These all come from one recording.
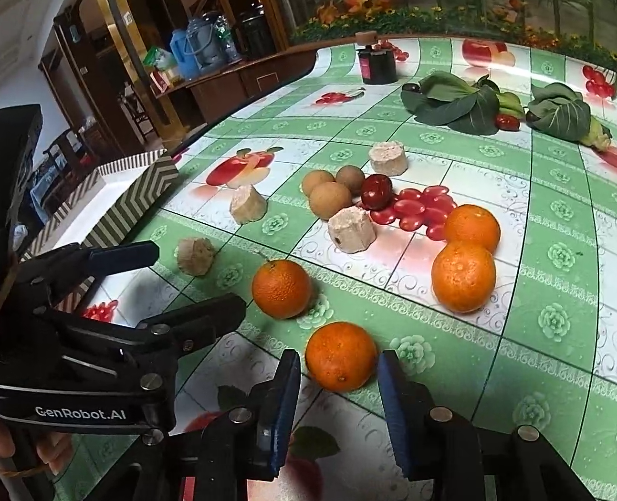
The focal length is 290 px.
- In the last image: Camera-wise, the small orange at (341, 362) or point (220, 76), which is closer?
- the small orange at (341, 362)
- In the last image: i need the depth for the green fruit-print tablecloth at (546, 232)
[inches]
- 6 inches
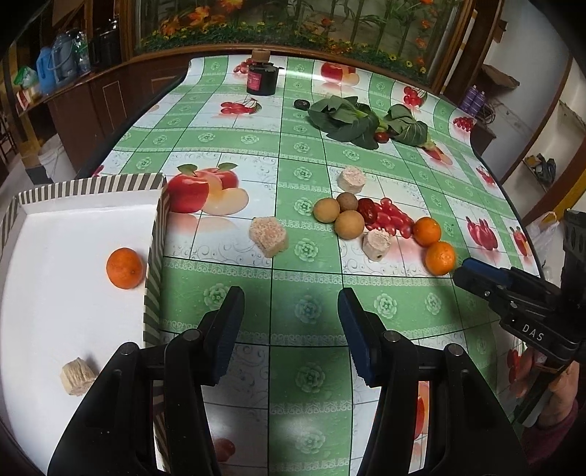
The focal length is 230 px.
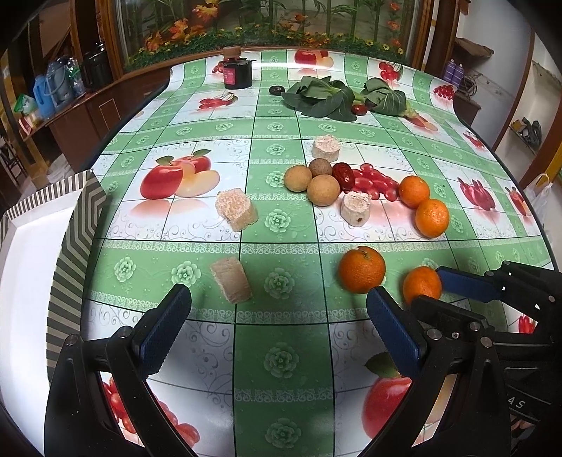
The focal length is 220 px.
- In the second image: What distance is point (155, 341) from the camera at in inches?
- 4 inches
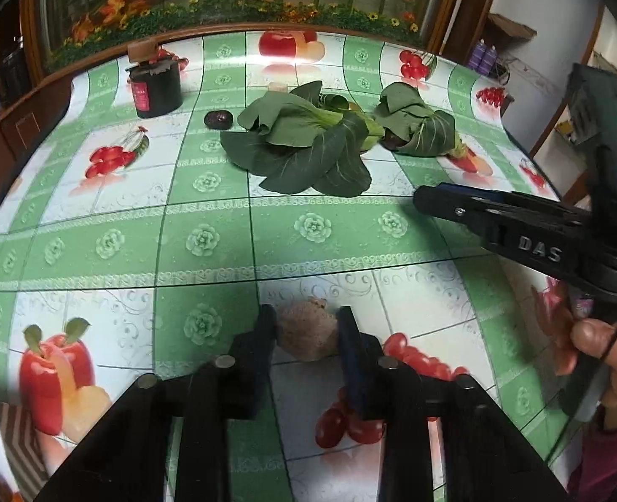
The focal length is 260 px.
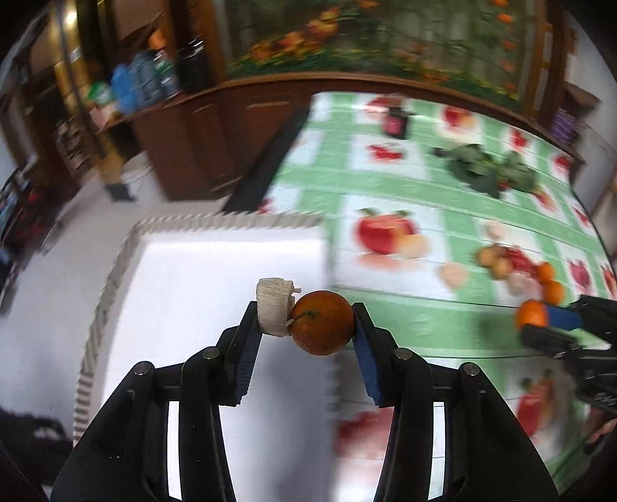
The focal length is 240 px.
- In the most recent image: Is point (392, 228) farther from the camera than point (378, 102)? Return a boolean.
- false
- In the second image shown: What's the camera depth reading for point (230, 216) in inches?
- 8 inches
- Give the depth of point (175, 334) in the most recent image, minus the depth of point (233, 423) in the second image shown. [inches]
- 3 inches
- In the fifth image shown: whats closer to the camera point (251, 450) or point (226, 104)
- point (251, 450)
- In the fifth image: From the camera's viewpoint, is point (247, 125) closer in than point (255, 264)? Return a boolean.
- false
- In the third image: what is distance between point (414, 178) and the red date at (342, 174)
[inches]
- 3 inches
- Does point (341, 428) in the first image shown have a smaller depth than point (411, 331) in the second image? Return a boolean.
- true
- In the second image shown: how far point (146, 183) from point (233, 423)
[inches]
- 8 inches
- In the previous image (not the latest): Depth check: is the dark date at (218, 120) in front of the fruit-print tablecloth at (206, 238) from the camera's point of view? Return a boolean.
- false
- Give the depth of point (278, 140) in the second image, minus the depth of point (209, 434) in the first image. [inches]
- 8 inches
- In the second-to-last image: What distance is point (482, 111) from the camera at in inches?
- 14 inches
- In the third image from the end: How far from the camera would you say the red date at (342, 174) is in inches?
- 7 inches
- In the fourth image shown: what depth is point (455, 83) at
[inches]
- 13 inches
